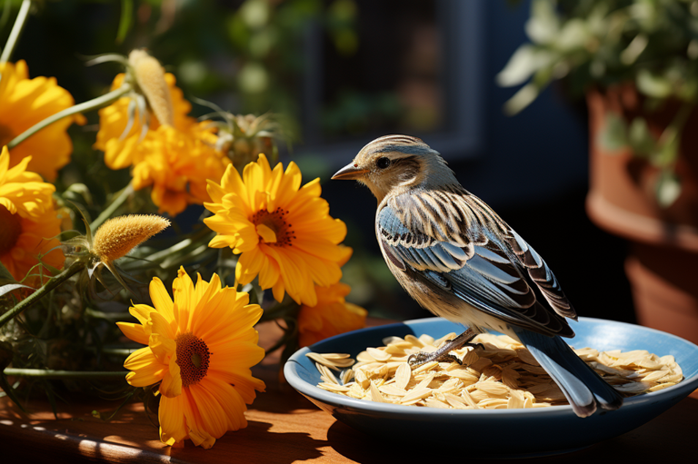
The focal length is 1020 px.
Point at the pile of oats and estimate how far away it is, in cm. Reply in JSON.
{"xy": [480, 374], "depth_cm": 45.1}
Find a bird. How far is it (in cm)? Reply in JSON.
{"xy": [471, 263], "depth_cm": 44.9}
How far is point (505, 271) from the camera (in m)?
0.442
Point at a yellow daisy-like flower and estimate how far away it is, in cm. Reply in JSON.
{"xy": [195, 357], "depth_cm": 42.9}
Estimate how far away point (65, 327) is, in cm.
48.1
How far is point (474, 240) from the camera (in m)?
0.458
